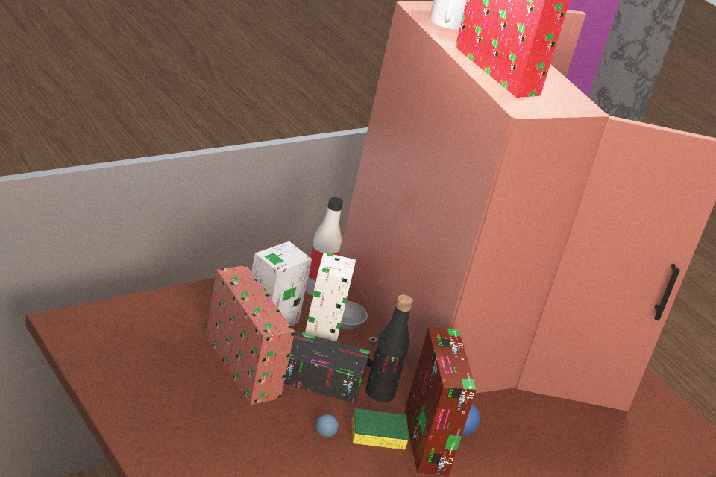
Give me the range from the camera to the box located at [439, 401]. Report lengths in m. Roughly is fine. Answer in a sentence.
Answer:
The depth of the box located at [439, 401] is 2.1 meters.
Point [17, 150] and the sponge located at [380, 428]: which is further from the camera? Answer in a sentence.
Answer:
In this photo, of point [17, 150] and the sponge located at [380, 428], the more distant one is point [17, 150].
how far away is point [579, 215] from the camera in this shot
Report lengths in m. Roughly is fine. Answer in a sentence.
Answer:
Along the camera's viewing axis, point [579, 215] is 2.3 meters out.
